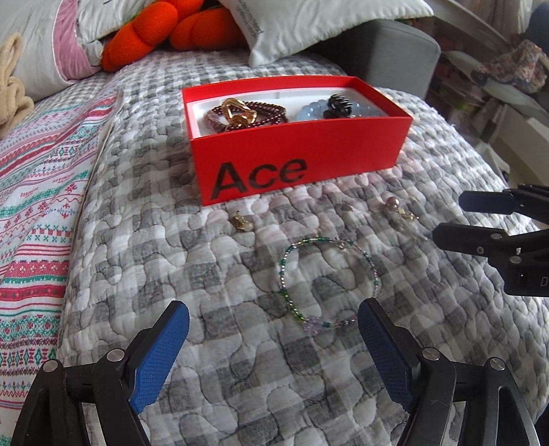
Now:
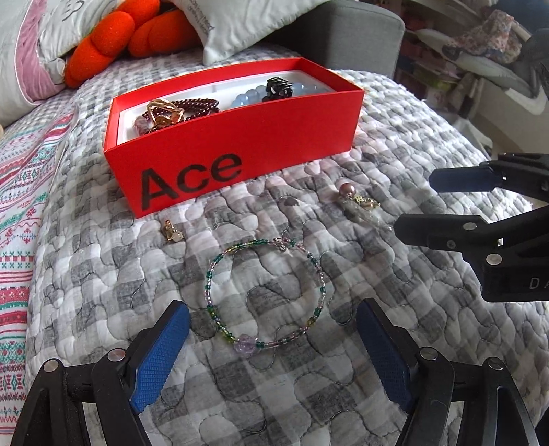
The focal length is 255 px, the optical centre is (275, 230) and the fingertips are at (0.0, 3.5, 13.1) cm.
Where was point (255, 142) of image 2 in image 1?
[321, 151]
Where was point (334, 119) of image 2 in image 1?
[385, 139]
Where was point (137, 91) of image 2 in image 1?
[203, 86]
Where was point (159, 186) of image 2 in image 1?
[232, 179]
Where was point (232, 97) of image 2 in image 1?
[297, 106]
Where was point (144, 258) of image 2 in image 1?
[216, 244]
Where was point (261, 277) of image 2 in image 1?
[324, 269]
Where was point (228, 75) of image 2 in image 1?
[290, 85]
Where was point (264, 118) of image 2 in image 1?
[331, 133]
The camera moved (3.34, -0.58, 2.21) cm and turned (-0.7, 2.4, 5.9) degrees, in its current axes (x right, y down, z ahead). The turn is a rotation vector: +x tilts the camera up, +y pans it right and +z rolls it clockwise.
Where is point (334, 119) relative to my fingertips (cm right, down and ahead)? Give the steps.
In image 1: (385, 139)
Lens distortion: too large to triangulate
Depth by eye ≈ 17.0 cm
Right of the camera ≈ 4.3 cm
Down from the camera ≈ -8.2 cm
Offset = (right, down, depth) - fingertips = (4.3, -8.2, 17.0) - (0.0, 3.5, 13.1) = (4.3, -11.7, 3.9) cm
Would the fingertips close on that exact spot? no
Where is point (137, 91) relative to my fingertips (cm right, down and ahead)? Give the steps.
In image 1: (203, 86)
Lens distortion: too large to triangulate
Depth by eye ≈ 16.5 cm
Right of the camera ≈ -11.5 cm
Down from the camera ≈ -11.6 cm
Offset = (right, down, depth) - fingertips = (-11.5, -11.6, 16.5) - (0.0, 3.5, 13.1) = (-11.5, -15.1, 3.4) cm
Would the fingertips close on that exact spot? no
